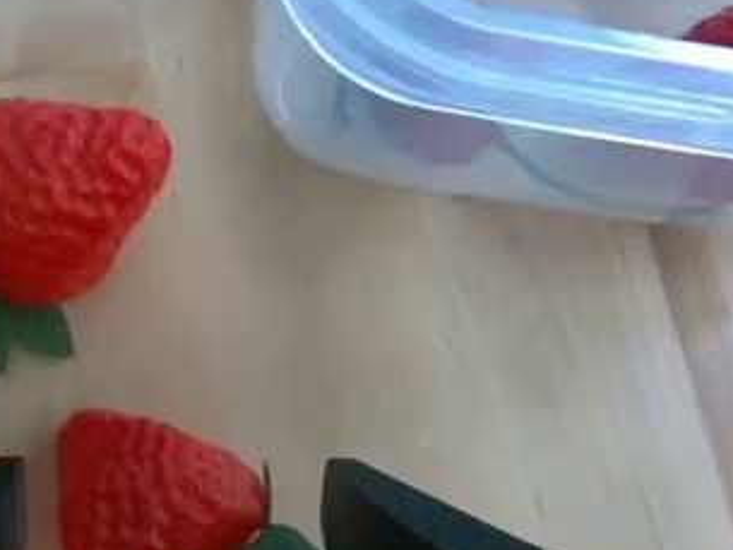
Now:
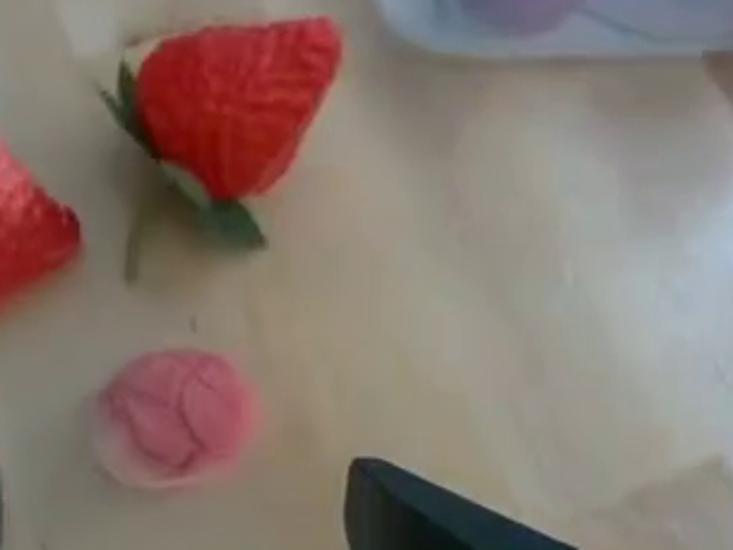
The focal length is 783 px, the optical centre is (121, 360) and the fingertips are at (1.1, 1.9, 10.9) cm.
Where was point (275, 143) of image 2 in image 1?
[71, 258]
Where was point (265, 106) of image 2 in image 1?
[57, 217]
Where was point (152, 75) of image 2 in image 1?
out of view
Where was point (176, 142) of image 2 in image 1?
out of view
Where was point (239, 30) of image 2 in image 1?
[47, 112]
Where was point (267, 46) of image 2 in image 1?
[71, 143]
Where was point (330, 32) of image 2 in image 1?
[153, 136]
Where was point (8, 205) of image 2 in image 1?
out of view
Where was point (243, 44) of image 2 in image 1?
[43, 134]
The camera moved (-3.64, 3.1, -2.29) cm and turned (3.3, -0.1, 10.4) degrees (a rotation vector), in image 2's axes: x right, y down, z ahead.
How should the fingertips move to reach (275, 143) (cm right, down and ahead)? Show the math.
Same point in image 1: (71, 258)
Lens distortion: small
Without the rotation = (71, 258) rotated by (-3.3, 0.1, -10.4) degrees = (59, 314)
Disparity in x = 59 - 275 = -216 px
Pixels from centre = 59 - 121 = -62 px
Depth = (focal length * move right - pixels from centre * move ahead) / disparity = (783 * (-3.64) - (-62) * (-2.29)) / (-216) = (-2850.12 - 141.98) / (-216) = -2992.1 / (-216) = 13.9 cm
Right of the camera = (x - centre x) * depth / focal length = (275 - 121) * 13.9 / 783 = 2.7 cm
Down from the camera = (y - centre y) * depth / focal length = (143 - 360) * 13.9 / 783 = -3.9 cm
From the fingertips = (right, down, depth) - fingertips = (2.7, -3.9, 13.9) - (1.1, 1.9, 10.9) = (1.6, -5.8, 3.0) cm
If I closed now, would that point be between the fingertips? no
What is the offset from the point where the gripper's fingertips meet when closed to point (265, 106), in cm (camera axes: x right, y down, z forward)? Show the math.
Same point in image 1: (57, 217)
Lens distortion: small
Without the rotation = (57, 217) rotated by (-3.3, 0.1, -10.4) degrees = (38, 277)
Disparity in x = 38 - 265 = -227 px
Pixels from centre = 38 - 121 = -83 px
Depth = (focal length * move right - pixels from centre * move ahead) / disparity = (783 * (-3.64) - (-83) * (-2.29)) / (-227) = (-2850.12 - 190.07) / (-227) = -3040.19 / (-227) = 13.4 cm
Right of the camera = (x - centre x) * depth / focal length = (265 - 121) * 13.4 / 783 = 2.5 cm
Down from the camera = (y - centre y) * depth / focal length = (106 - 360) * 13.4 / 783 = -4.3 cm
From the fingertips = (right, down, depth) - fingertips = (2.5, -4.3, 13.4) - (1.1, 1.9, 10.9) = (1.4, -6.2, 2.5) cm
If I closed now, would that point be between the fingertips? no
